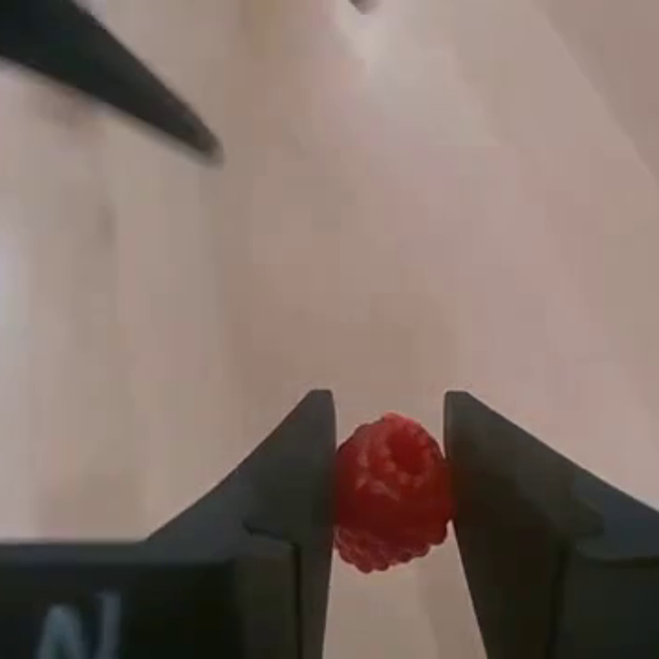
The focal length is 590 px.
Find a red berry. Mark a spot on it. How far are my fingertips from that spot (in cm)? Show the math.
Where the fingertips would meet: at (399, 428), depth ≈ 10.9 cm
Red berry: at (396, 506), depth ≈ 9.1 cm
Forward = object depth - fingertip depth = 9.1 - 10.9 = -1.8 cm
Right of the fingertips ≈ -0.2 cm
Down from the fingertips ≈ 0.9 cm
Distance = √(forward² + right² + down²) = √((-1.8)² + (-0.2)² + 0.9²) = 2.0 cm
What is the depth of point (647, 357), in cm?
21.0
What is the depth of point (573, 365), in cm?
21.5
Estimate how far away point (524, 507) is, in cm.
6.8
